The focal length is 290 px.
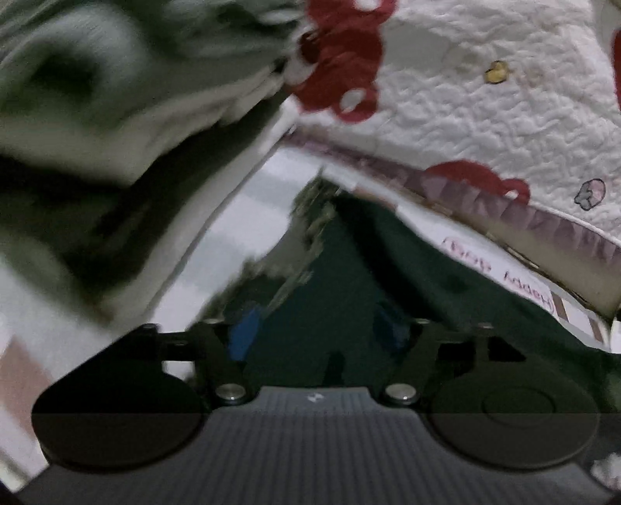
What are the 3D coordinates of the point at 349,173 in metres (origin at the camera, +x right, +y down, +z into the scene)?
(0.056, -0.110, 0.449)

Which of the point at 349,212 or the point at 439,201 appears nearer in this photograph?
the point at 349,212

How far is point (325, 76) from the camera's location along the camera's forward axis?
376 mm

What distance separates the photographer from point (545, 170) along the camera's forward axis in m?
0.348

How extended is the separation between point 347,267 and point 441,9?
37.0cm

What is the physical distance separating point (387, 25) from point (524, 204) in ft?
1.169

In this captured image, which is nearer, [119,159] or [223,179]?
[119,159]

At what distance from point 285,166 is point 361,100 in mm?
150

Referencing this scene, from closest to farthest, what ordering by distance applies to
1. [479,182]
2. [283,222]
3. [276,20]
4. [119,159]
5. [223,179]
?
[119,159]
[276,20]
[223,179]
[283,222]
[479,182]

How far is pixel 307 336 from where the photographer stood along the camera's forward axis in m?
0.228

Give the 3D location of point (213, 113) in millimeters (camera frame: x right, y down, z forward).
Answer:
(-73, -95, 188)

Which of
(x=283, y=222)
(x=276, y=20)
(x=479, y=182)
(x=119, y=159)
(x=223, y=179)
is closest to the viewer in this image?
(x=119, y=159)

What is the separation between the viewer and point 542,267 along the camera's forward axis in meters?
0.447

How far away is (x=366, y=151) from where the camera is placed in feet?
1.411

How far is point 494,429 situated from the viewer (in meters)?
0.041

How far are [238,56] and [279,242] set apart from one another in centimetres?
18.5

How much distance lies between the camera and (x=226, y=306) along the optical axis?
0.227 m

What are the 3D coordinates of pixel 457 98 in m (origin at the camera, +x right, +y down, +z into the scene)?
(0.206, -0.207, 0.341)

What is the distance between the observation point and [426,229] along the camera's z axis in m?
0.419

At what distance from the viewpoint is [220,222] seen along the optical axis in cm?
28.8

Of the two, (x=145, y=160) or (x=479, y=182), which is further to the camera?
(x=479, y=182)

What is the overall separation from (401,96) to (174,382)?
424 mm

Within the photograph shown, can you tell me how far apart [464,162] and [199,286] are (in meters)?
0.400
